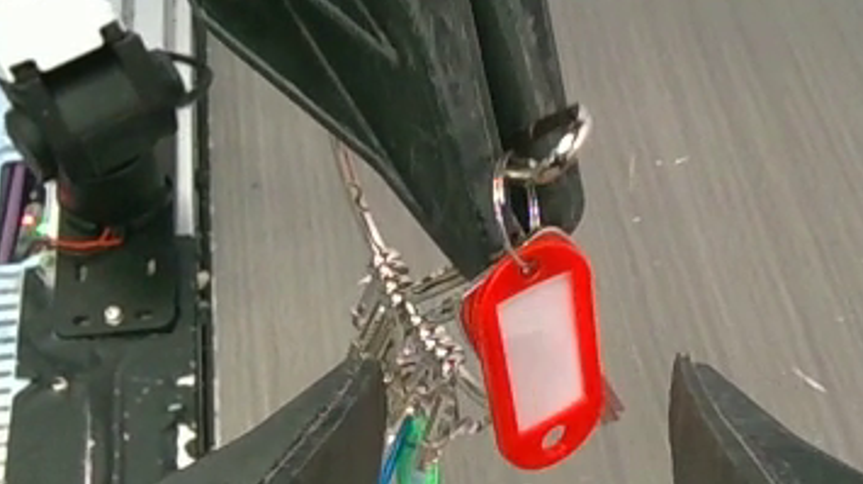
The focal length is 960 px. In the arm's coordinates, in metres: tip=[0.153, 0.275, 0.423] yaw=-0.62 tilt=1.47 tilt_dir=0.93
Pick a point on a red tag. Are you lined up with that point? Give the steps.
Red tag: pixel (528, 317)
Spot straight below the gripper: (511, 418)
Gap right in the picture ≈ 0.002 m
Gap up in the picture ≈ 0.013 m
Picture right, in the arm's axes = (cos(yaw), sin(yaw)) = (cos(-0.62), sin(-0.62)) = (0.814, -0.581)
Picture up, in the arm's axes = (-sin(yaw), cos(yaw)) = (0.581, 0.814)
Move = gap right × picture right + gap up × picture up = 0.002 × (0.814, -0.581) + 0.013 × (0.581, 0.814) = (0.009, 0.009) m
Goal = tip + move = (0.153, 0.275) + (0.009, 0.009) = (0.162, 0.284) m
Length of the move = √(0.009² + 0.009²) = 0.013 m
Lined up (within 0.02 m)? 0.013 < 0.02, so yes
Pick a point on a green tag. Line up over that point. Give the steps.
Green tag: pixel (414, 431)
Spot straight below the gripper: (511, 418)
Gap right in the picture ≈ -0.013 m
Gap up in the picture ≈ 0.035 m
Picture right, in the arm's axes = (cos(yaw), sin(yaw)) = (cos(-0.62), sin(-0.62)) = (0.814, -0.581)
Picture up, in the arm's axes = (-sin(yaw), cos(yaw)) = (0.581, 0.814)
Move = gap right × picture right + gap up × picture up = -0.013 × (0.814, -0.581) + 0.035 × (0.581, 0.814) = (0.010, 0.036) m
Goal = tip + move = (0.153, 0.275) + (0.010, 0.036) = (0.163, 0.311) m
Length of the move = √(0.010² + 0.036²) = 0.037 m
Lined up before moving (within 0.02 m)? 0.037 ≥ 0.02, so no
